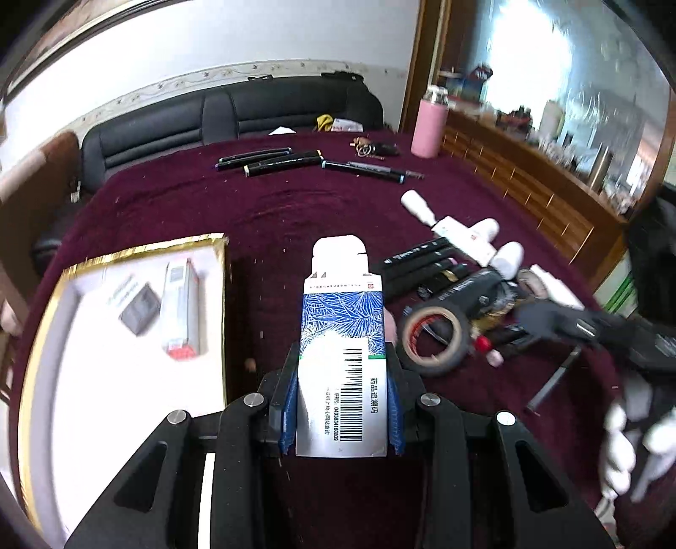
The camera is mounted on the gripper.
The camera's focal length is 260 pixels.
Could you estimate how far point column 177, row 381 is from the camera? I need it in centimeters. Round it. Number only.
=> 16
Roughly how far is point column 330, row 103 from point column 295, row 391 in the actual scene? I need it in centimeters. Round it. Number only.
=> 154
Based on this photo, what's the distance between point column 177, row 381 and point column 244, row 356? I need it in centimeters. Round it. Number only.
=> 6
Depth reading at point column 244, row 356? I need it in centimeters. Round it. Number only.
=> 19
Could you estimate how far point column 330, row 103 is from the camera? I need it in centimeters. Round it. Number only.
=> 120
How far into the scene is point column 295, row 391, counting from the camera? I need it in centimeters. Round it. Number only.
=> 9
